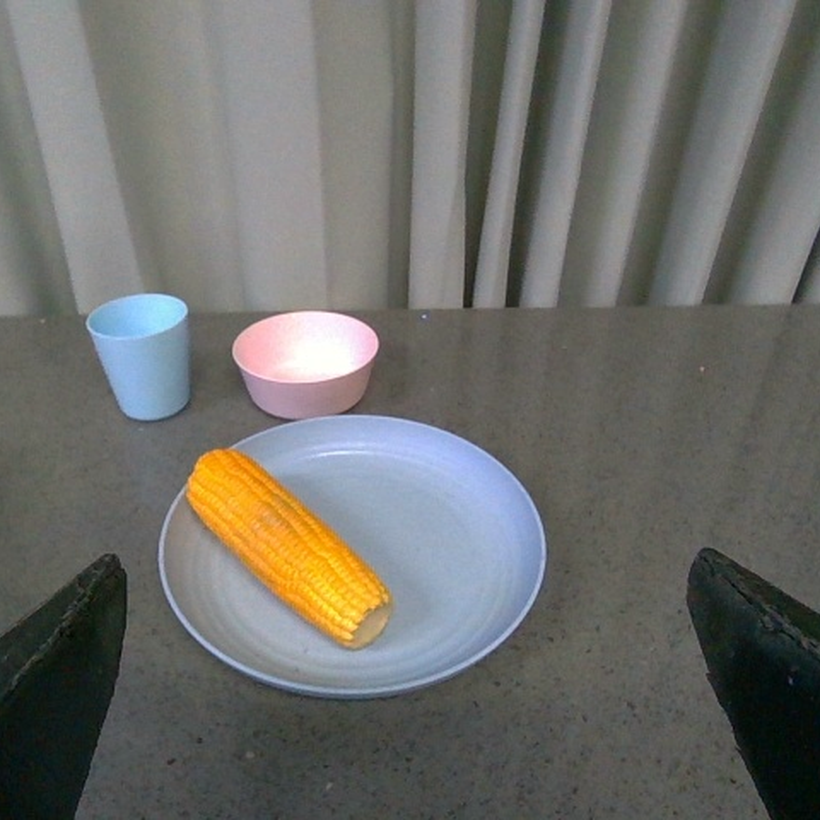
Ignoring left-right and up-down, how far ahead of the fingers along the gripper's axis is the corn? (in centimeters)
roughly 21.0 cm
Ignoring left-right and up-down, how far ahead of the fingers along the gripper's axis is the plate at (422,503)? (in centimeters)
roughly 29.1 cm
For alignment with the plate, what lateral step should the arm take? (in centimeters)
right 4.0 cm
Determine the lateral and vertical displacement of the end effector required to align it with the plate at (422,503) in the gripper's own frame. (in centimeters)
right 4.0 cm; down 20.8 cm
